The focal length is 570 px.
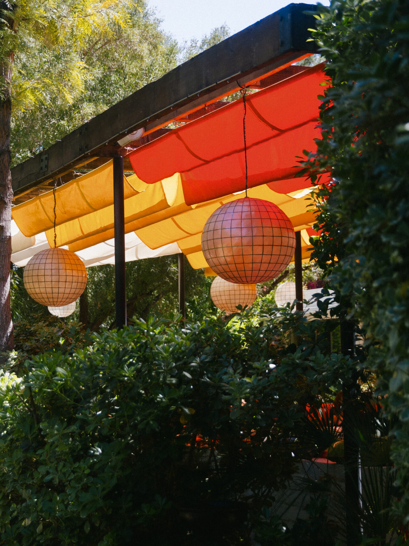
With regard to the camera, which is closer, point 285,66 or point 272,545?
point 272,545

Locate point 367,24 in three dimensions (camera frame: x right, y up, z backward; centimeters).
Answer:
(37, 56, -131)

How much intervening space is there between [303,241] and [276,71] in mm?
4487

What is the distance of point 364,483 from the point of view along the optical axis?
2357 mm

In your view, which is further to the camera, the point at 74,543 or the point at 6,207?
the point at 6,207

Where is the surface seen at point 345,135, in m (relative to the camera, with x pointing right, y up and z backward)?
(0.38, 0.37, -1.55)

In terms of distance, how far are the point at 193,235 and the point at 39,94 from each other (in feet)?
7.00

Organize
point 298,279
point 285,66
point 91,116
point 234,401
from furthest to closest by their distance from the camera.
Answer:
point 91,116, point 298,279, point 285,66, point 234,401

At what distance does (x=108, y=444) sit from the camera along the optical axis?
2349 mm

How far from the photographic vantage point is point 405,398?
1287mm

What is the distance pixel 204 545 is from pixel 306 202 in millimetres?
3486

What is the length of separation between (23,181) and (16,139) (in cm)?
717

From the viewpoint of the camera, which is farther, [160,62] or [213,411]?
[160,62]

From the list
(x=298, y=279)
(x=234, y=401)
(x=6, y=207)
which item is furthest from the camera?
(x=298, y=279)

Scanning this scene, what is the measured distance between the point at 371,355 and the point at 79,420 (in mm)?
1425

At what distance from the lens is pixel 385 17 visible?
3.93 feet

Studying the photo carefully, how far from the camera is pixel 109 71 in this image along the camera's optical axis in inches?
464

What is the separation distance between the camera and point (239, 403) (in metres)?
2.29

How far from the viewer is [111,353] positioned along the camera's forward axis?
2.45 meters

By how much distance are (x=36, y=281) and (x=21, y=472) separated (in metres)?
1.99

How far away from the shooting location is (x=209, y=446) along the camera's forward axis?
2.57 meters

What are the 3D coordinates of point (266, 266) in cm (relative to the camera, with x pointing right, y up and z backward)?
(33, 3, -312)

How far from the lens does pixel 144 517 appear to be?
2.35m
